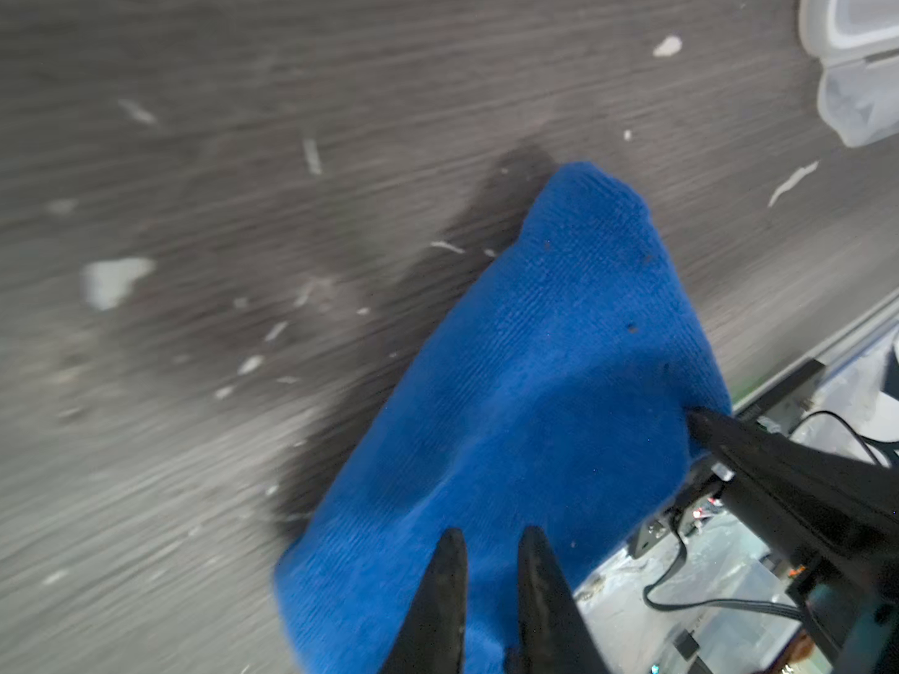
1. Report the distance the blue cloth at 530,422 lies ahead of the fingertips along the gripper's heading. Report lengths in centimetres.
3.1
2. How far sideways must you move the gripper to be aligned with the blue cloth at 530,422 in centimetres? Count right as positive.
+1.4
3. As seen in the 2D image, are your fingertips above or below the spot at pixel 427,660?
above
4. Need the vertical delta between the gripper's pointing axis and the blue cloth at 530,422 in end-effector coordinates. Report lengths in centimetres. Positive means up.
+1.0
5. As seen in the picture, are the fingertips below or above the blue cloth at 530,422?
below
